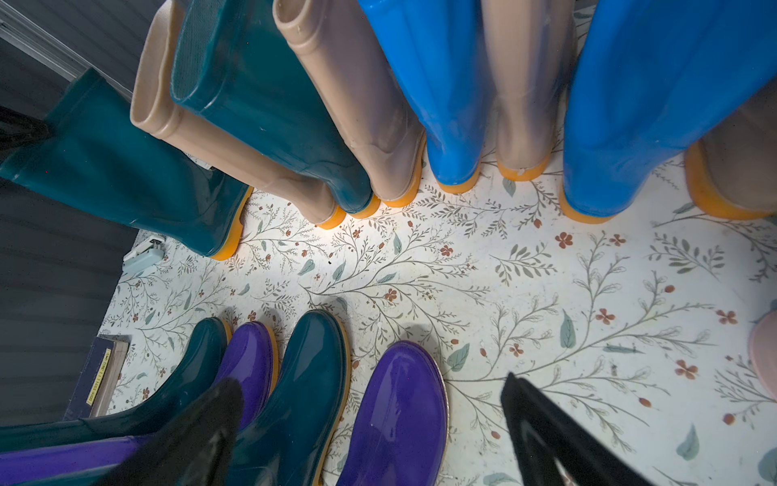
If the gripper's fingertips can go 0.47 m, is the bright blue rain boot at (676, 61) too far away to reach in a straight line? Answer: No.
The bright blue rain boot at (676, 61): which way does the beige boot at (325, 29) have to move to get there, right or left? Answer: Right.
